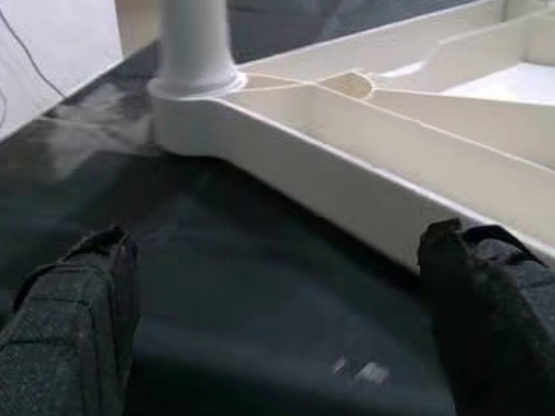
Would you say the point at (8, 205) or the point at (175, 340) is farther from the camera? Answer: the point at (8, 205)
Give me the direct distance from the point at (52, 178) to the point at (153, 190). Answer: 2.3 inches
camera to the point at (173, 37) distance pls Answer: 12.1 inches
